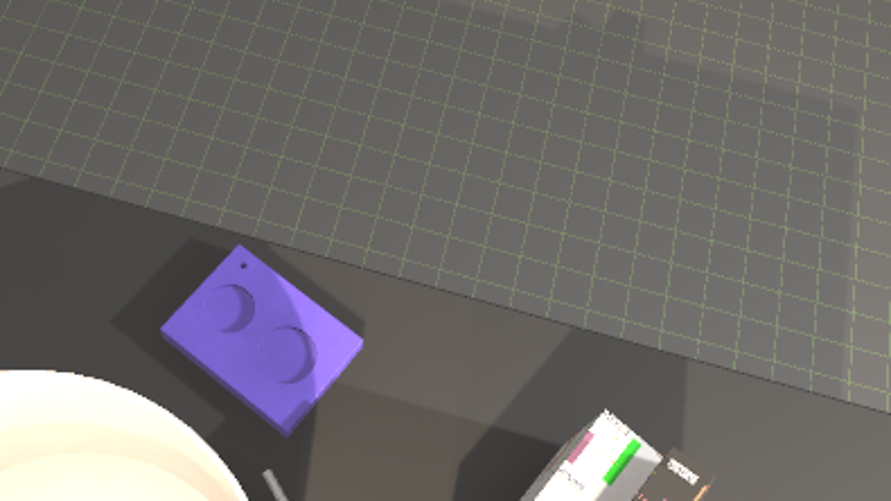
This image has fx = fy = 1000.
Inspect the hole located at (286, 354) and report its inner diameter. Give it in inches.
1.4 inches.

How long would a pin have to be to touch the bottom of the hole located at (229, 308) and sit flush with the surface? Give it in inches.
0.2 inches.

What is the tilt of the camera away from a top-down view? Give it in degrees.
25 deg.

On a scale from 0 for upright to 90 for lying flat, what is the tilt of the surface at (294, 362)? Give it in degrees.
89 deg.

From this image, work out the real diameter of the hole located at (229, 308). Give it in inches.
1.3 inches.

